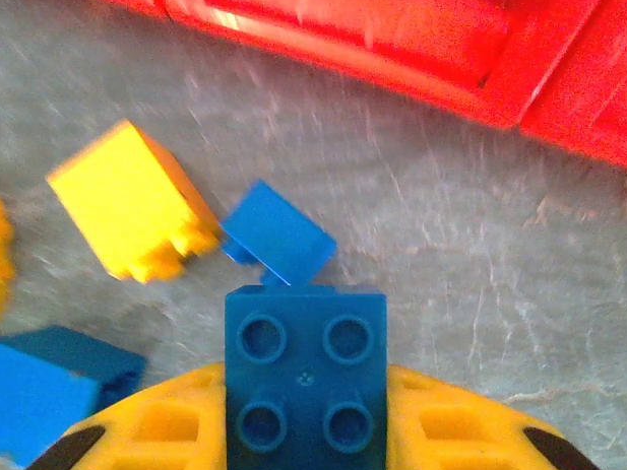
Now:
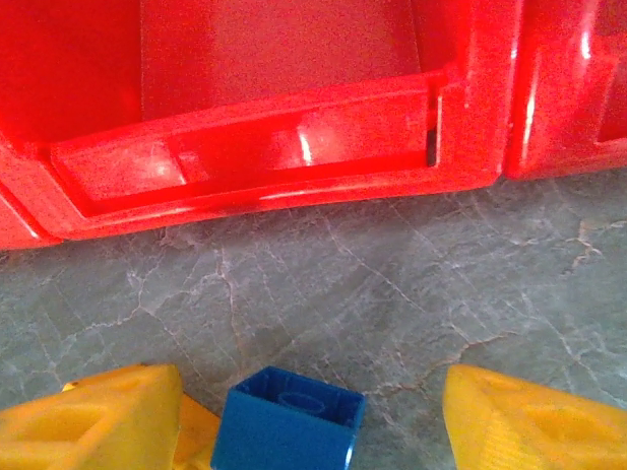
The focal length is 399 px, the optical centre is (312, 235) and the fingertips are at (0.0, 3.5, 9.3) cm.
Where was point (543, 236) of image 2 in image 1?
[515, 194]
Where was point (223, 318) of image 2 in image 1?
[252, 146]
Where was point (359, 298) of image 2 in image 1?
[365, 179]
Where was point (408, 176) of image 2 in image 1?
[457, 89]
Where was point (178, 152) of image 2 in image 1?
out of view
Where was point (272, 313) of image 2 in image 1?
[294, 160]
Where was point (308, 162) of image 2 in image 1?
[395, 41]
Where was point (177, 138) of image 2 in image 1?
out of view
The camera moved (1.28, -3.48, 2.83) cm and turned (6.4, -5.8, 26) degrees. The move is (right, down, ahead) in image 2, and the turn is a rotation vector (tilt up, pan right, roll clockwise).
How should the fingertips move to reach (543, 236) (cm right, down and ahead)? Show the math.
In image 1: (515, 194)
Lens distortion: small
Corrected for the turn = (515, 194) rotated by (-6.4, 5.8, -26) degrees = (532, 139)
Parallax in y = 139 - 236 = -97 px
Pixels from centre = 139 - 235 = -96 px
Depth = (focal length * move down - pixels from centre * move ahead) / parallax = (399 * (-3.48) - (-96) * 2.83) / (-97) = (-1388.52 - (-271.68)) / (-97) = -1116.84 / (-97) = 11.5 cm
Right of the camera = (x - centre x) * depth / focal length = (543 - 312) * 11.5 / 399 = 6.7 cm
Down from the camera = (y - centre y) * depth / focal length = (236 - 235) * 11.5 / 399 = 0.0 cm
From the fingertips = (right, down, depth) - fingertips = (6.7, 0.0, 11.5) - (0.0, 3.5, 9.3) = (6.7, -3.5, 2.2) cm
Between the fingers? no
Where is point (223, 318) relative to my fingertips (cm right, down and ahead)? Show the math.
In image 1: (252, 146)
Lens distortion: small
Corrected for the turn = (252, 146) rotated by (-6.4, 5.8, -26) degrees = (270, 216)
Parallax in y = 216 - 318 = -102 px
Pixels from centre = 216 - 235 = -19 px
Depth = (focal length * move down - pixels from centre * move ahead) / parallax = (399 * (-3.48) - (-19) * 2.83) / (-102) = (-1388.52 - (-53.77)) / (-102) = -1334.75 / (-102) = 13.1 cm
Right of the camera = (x - centre x) * depth / focal length = (223 - 312) * 13.1 / 399 = -2.9 cm
Down from the camera = (y - centre y) * depth / focal length = (318 - 235) * 13.1 / 399 = 2.7 cm
From the fingertips = (right, down, depth) - fingertips = (-2.9, 2.7, 13.1) - (0.0, 3.5, 9.3) = (-2.9, -0.8, 3.8) cm
Between the fingers? no
